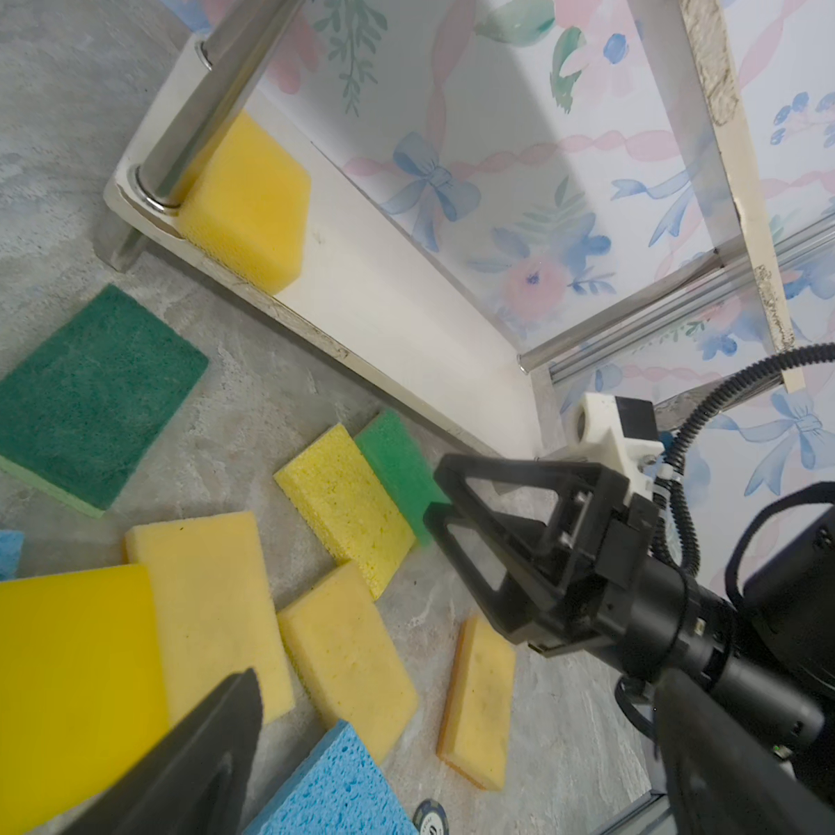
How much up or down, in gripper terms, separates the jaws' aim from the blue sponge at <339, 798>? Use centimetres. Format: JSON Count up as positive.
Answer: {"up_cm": -21.5}
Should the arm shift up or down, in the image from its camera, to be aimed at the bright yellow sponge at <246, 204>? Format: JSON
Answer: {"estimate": "up"}
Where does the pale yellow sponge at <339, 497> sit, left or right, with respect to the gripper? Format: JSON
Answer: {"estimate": "left"}
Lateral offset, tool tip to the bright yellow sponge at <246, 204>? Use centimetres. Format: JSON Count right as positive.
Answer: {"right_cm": -12.8}
